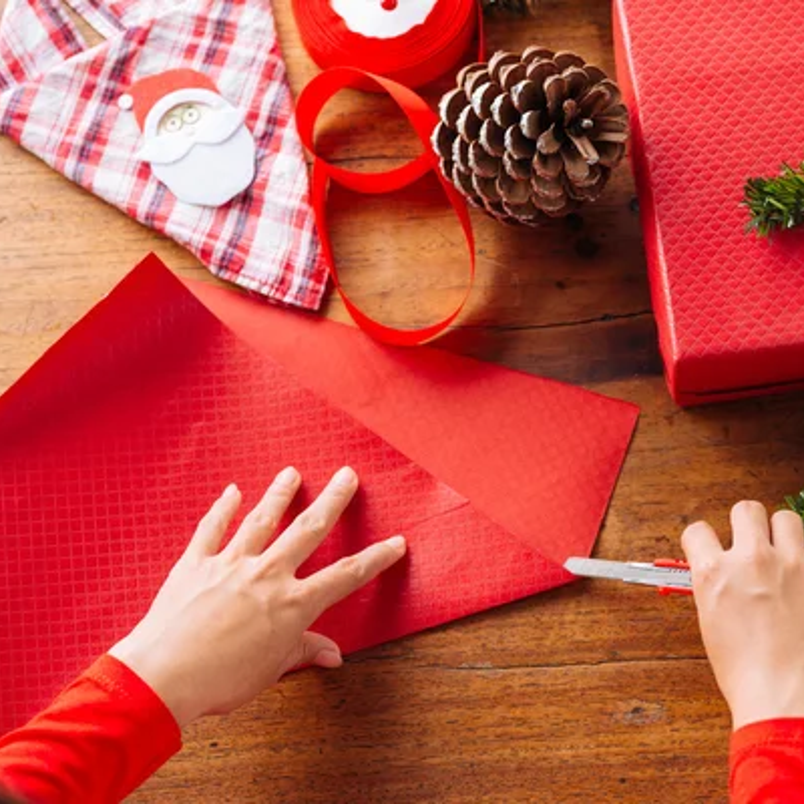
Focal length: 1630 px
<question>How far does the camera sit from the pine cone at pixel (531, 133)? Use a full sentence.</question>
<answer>The depth of the pine cone at pixel (531, 133) is 87.1 centimetres.</answer>
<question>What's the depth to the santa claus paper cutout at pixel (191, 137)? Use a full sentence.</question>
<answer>Looking through the camera, the santa claus paper cutout at pixel (191, 137) is about 96.8 centimetres away.</answer>
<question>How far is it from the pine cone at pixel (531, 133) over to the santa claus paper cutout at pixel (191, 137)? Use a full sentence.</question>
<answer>A string stretched from the pine cone at pixel (531, 133) to the santa claus paper cutout at pixel (191, 137) would measure 22.7 centimetres.</answer>
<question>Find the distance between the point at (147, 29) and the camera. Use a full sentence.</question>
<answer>Measured from the camera, the point at (147, 29) is 97.8 centimetres away.</answer>
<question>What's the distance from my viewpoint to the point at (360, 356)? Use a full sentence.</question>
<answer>The point at (360, 356) has a depth from the camera of 95.7 centimetres.</answer>
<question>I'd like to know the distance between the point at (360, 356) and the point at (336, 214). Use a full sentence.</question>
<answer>Taking depth into account, the point at (360, 356) and the point at (336, 214) are 8.9 centimetres apart.</answer>
